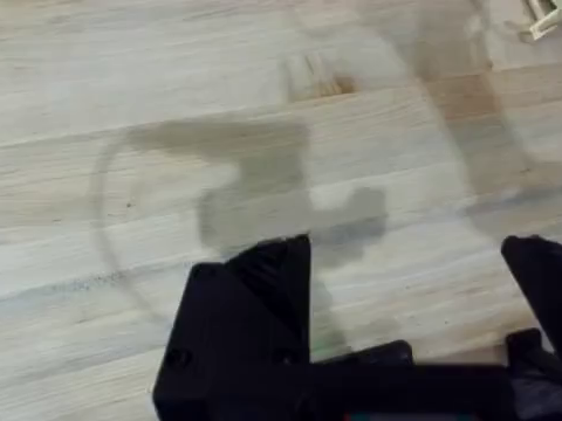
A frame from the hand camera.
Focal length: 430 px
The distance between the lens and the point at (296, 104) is 44.6 cm.
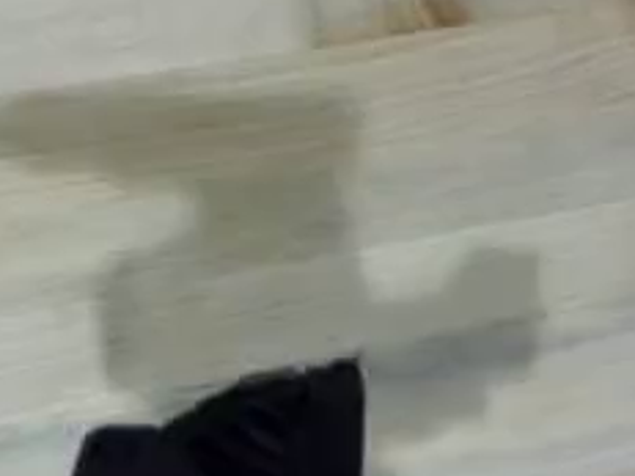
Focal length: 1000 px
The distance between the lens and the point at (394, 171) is 46.0 cm.
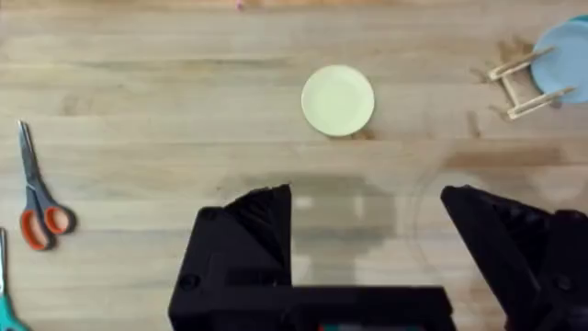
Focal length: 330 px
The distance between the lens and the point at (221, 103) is 54.1 cm.
